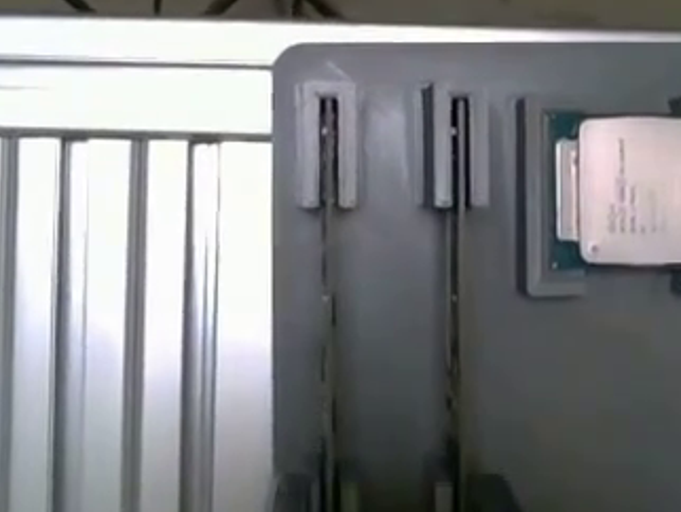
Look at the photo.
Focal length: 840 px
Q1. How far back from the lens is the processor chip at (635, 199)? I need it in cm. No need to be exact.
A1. Maybe 24 cm.

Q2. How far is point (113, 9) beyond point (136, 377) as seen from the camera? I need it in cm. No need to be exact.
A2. 80 cm, approximately.

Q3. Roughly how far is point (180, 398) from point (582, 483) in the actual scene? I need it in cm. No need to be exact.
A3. Just about 12 cm.

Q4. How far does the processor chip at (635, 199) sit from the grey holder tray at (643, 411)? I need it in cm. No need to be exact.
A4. Approximately 6 cm.

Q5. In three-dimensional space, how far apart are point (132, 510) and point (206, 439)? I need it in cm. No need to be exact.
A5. About 3 cm, straight-line.

